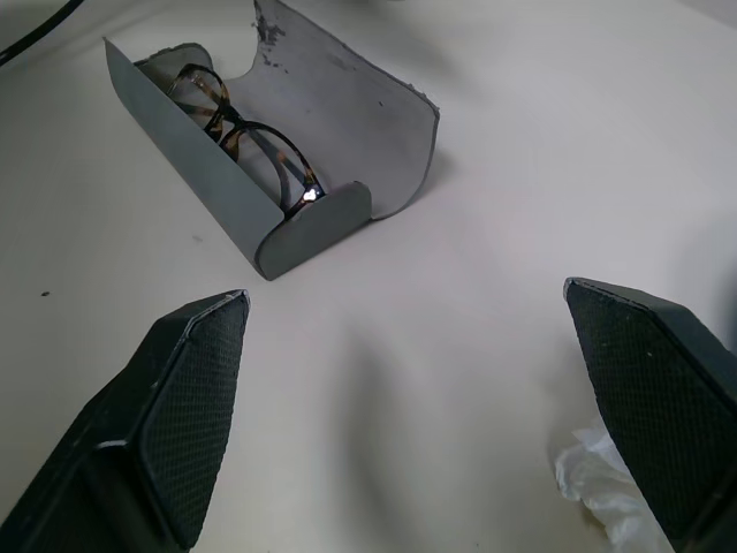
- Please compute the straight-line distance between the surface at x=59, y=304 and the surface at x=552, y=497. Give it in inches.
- 7.5 inches.
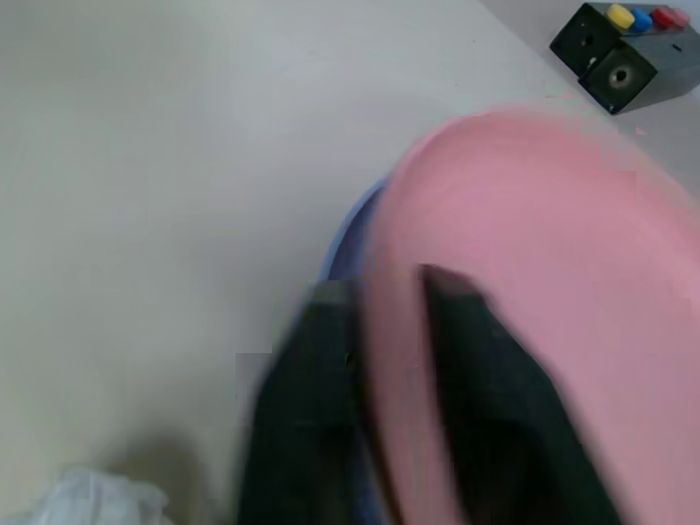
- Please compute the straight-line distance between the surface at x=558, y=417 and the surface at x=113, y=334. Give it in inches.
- 4.6 inches.
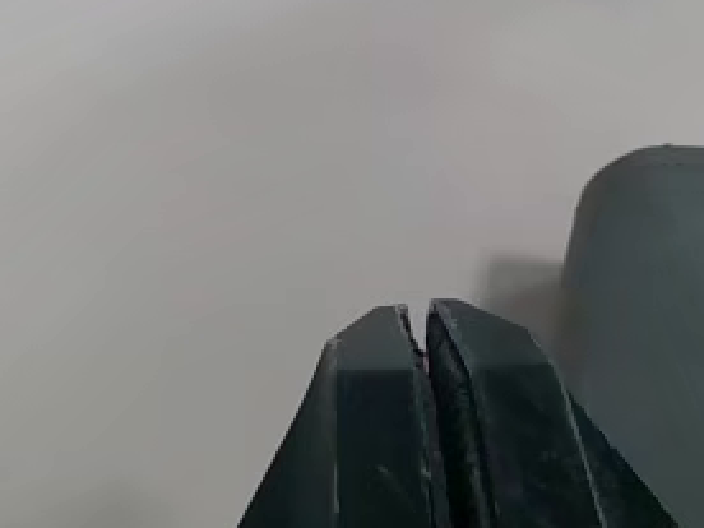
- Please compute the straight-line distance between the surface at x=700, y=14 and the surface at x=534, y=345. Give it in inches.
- 8.5 inches.
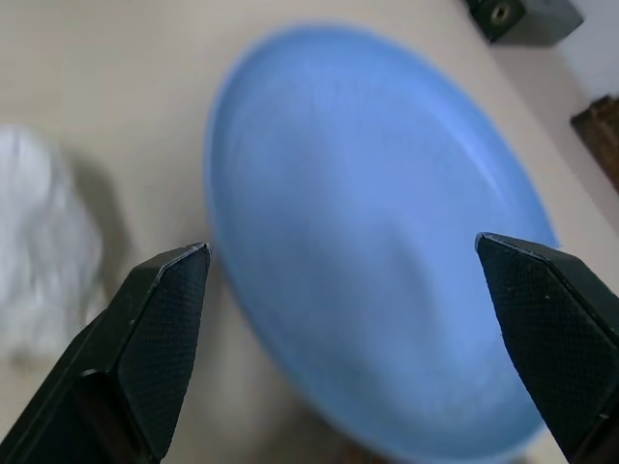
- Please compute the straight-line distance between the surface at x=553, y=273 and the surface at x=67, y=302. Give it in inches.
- 4.4 inches.
